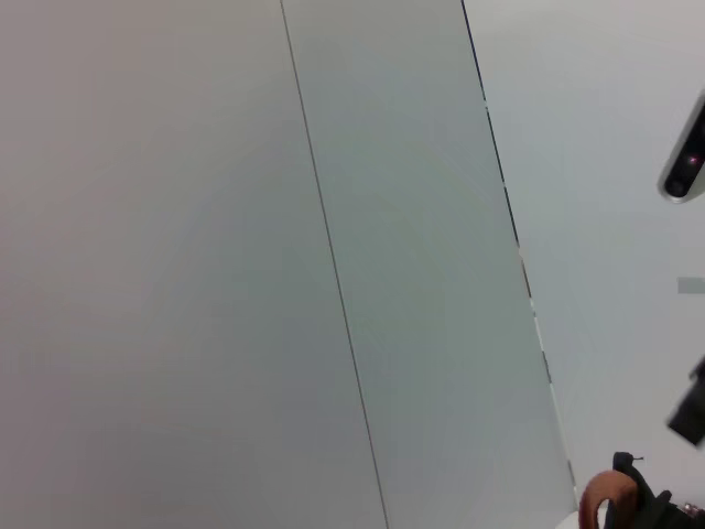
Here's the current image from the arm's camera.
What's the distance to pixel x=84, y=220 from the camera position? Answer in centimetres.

42.7

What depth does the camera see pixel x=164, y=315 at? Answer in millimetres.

455

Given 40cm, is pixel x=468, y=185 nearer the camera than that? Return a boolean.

False

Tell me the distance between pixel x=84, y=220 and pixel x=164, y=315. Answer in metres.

0.080

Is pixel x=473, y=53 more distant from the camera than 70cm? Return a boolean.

True

